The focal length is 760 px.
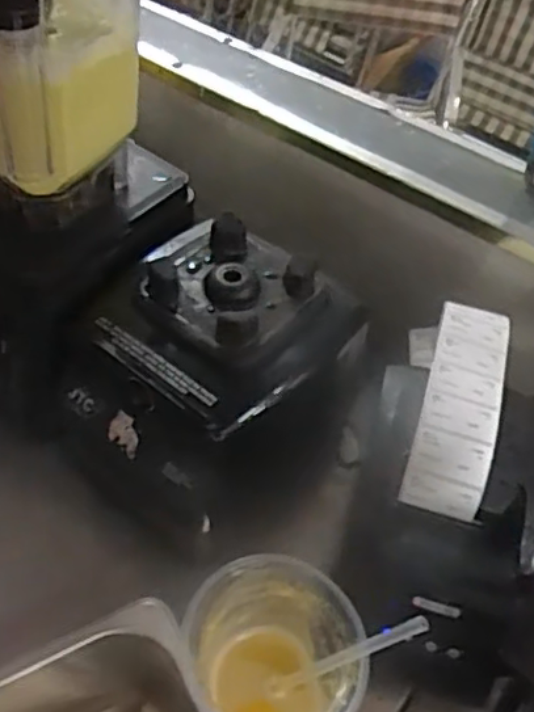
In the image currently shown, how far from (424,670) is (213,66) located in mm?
636

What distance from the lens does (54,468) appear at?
708 millimetres

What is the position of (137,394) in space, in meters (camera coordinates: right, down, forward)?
(-0.099, 0.028, 0.584)

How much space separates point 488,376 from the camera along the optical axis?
23.56 inches

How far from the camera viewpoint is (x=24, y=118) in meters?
0.526

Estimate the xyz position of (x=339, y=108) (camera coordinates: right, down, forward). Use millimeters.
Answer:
(77, -266, 801)

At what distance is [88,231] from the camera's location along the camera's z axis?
0.644 m

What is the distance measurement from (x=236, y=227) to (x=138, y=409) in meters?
0.171

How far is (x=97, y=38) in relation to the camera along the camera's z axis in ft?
1.779

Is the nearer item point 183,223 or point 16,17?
point 16,17

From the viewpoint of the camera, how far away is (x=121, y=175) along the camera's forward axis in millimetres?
681

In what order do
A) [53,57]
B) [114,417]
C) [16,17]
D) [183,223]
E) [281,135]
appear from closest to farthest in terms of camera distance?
[16,17] < [53,57] < [114,417] < [183,223] < [281,135]

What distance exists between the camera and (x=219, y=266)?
61.2 centimetres

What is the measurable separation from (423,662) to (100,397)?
0.315m

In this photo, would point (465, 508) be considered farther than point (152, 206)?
No

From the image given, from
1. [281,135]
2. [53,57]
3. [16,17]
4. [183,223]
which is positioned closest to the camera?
[16,17]

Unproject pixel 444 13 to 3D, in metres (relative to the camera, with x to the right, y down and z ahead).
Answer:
(0.488, -0.944, 2.043)

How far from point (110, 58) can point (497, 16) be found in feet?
6.893

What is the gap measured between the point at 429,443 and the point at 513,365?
309mm

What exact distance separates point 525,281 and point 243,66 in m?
0.397

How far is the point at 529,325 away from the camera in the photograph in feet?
2.604

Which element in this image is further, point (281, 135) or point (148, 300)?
point (281, 135)

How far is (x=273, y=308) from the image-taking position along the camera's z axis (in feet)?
1.977
